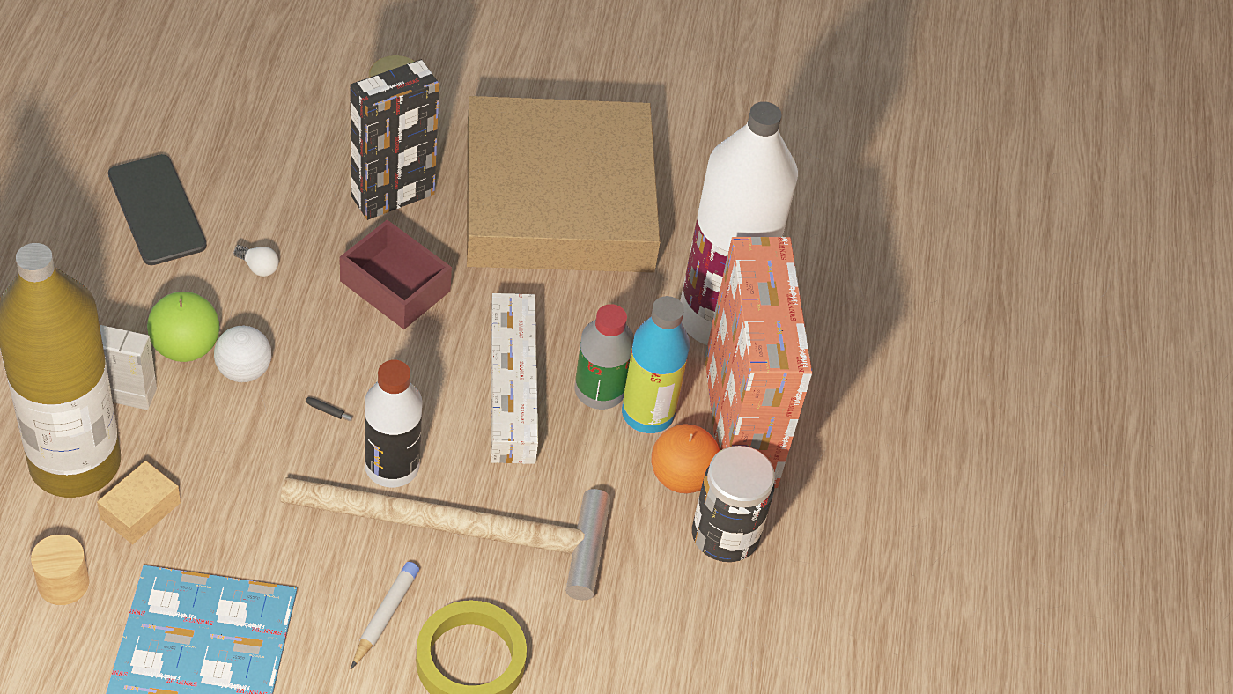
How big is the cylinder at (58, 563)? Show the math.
Physical span ≈ 6.4 cm
Edge pixels: (52, 535), (68, 603)
Span in the image = √((68 - 52)² + (603 - 535)²) = 70 px
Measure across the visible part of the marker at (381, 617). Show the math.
Physical span ≈ 11.9 cm
Edge pixels: (351, 668), (414, 563)
Span in the image = √((414 - 351)² + (668 - 563)²) = 122 px
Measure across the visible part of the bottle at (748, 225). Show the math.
Physical span ≈ 8.6 cm
Edge pixels: (698, 213), (782, 234)
Span in the image = √((782 - 698)² + (234 - 213)²) = 87 px
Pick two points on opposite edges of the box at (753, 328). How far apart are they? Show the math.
Physical span ≈ 22.0 cm
Edge pixels: (742, 236), (770, 460)
Span in the image = √((770 - 742)² + (460 - 236)²) = 226 px
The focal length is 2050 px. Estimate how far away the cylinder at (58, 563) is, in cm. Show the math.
Depth = focal length · physical span / span in the image = 2050 · 6.4 / 70 = 187.4 cm
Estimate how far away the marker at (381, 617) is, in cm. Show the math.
Depth = focal length · physical span / span in the image = 2050 · 11.9 / 122 = 200.0 cm
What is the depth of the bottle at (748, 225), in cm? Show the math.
Depth = focal length · physical span / span in the image = 2050 · 8.6 / 87 = 202.6 cm
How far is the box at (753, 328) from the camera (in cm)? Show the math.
Depth = focal length · physical span / span in the image = 2050 · 22.0 / 226 = 199.6 cm
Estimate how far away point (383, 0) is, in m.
2.40
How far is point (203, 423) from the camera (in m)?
2.02
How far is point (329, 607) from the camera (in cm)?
191.7
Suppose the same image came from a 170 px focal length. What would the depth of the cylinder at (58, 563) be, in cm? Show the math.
Depth = focal length · physical span / span in the image = 170 · 6.4 / 70 = 15.5 cm
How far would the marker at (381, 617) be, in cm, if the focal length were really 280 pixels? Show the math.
Depth = focal length · physical span / span in the image = 280 · 11.9 / 122 = 27.3 cm
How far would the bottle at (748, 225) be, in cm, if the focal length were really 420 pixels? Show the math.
Depth = focal length · physical span / span in the image = 420 · 8.6 / 87 = 41.5 cm
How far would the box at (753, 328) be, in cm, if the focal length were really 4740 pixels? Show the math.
Depth = focal length · physical span / span in the image = 4740 · 22.0 / 226 = 461.4 cm
